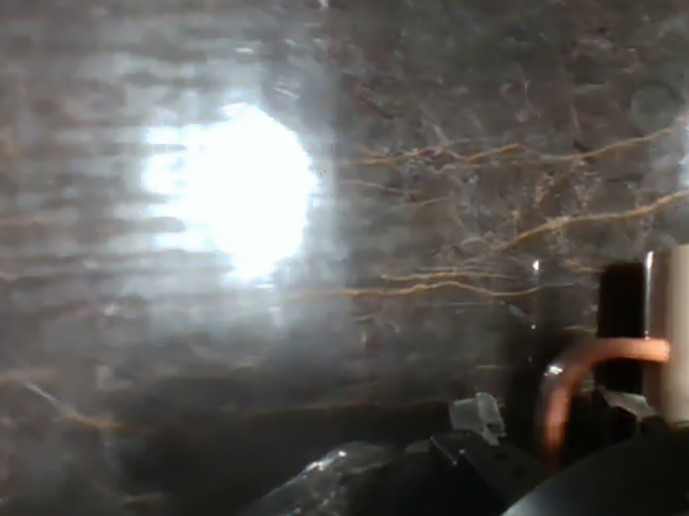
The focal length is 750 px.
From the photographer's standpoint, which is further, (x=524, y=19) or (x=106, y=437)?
(x=524, y=19)

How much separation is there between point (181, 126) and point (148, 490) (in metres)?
0.102

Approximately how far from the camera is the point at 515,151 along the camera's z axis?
233mm

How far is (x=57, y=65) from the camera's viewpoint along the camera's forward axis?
213 millimetres

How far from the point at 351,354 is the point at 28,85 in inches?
4.56

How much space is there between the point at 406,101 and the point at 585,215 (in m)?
0.068

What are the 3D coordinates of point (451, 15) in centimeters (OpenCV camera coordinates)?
(3.3, -7.5, 23.0)

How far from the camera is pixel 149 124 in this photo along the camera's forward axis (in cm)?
21.6

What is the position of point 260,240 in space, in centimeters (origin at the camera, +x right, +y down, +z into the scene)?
(-2.4, -0.5, 22.0)

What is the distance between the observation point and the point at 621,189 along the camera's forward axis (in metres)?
0.238

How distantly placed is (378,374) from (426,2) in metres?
0.115

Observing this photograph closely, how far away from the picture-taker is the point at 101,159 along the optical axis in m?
0.214

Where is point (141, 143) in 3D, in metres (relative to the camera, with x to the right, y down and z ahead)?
(-0.056, -0.032, 0.216)

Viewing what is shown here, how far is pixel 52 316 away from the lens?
0.695ft

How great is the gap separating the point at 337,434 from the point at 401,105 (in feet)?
0.330

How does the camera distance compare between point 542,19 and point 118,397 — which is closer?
point 118,397

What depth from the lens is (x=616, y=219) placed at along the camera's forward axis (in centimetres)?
23.7

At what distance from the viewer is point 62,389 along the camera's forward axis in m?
0.212

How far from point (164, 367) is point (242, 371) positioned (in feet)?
0.069

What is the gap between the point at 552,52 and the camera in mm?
235

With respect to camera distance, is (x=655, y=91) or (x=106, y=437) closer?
(x=106, y=437)
